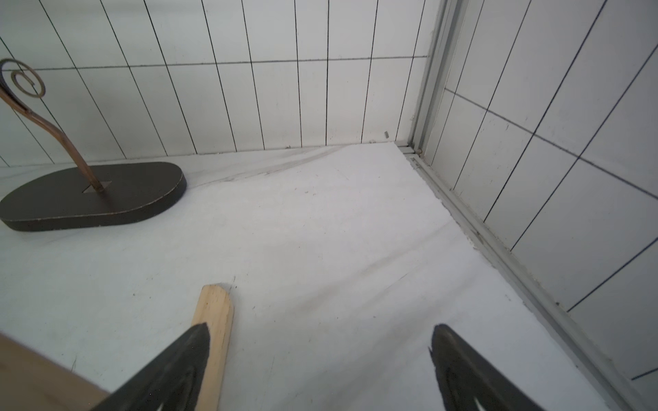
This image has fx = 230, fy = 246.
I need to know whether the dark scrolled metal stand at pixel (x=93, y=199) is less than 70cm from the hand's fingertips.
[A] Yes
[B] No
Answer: [A]
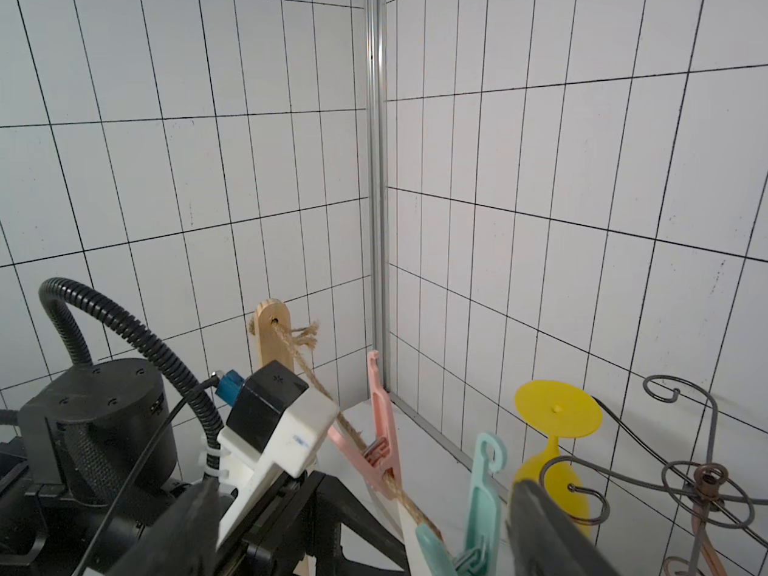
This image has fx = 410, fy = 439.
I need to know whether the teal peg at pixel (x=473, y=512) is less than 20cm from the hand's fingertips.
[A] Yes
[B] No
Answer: [A]
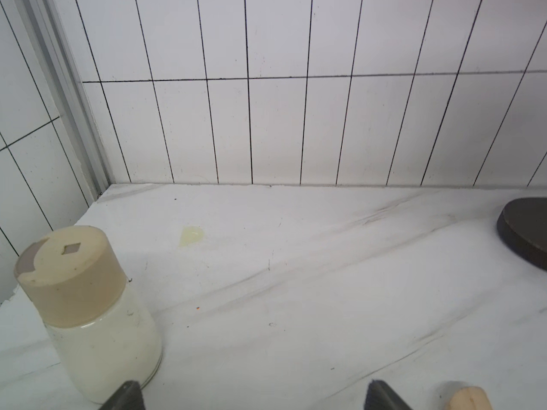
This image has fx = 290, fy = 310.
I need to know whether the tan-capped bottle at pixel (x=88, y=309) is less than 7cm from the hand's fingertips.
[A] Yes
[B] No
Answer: [B]
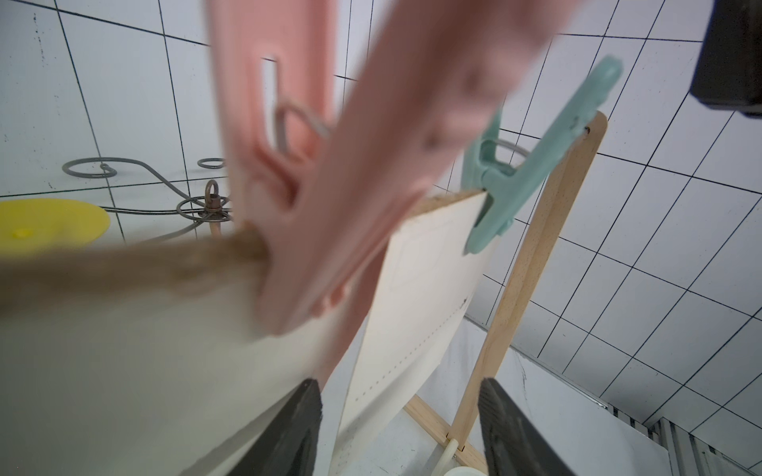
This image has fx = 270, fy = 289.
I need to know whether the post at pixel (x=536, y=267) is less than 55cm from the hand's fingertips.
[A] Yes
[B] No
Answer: [A]
